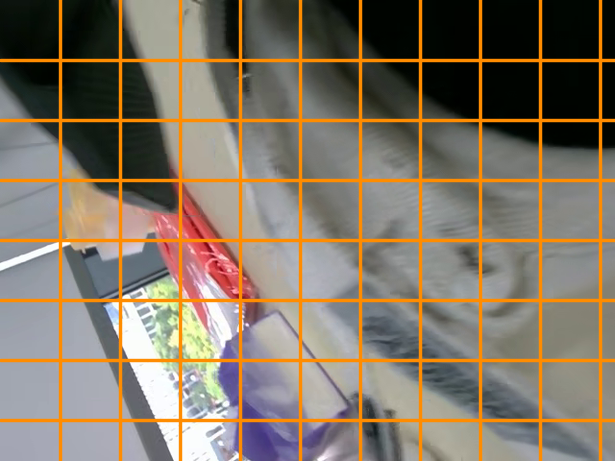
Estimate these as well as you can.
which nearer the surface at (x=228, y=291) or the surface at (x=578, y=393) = The surface at (x=578, y=393).
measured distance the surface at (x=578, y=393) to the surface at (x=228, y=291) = 236 millimeters.
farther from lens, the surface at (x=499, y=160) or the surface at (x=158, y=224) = The surface at (x=158, y=224).
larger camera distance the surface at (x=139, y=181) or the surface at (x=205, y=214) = The surface at (x=205, y=214).
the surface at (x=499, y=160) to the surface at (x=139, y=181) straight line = 65 millimeters.
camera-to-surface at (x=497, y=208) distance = 61 millimeters.
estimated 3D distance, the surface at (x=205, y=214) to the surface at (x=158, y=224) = 81 millimeters.
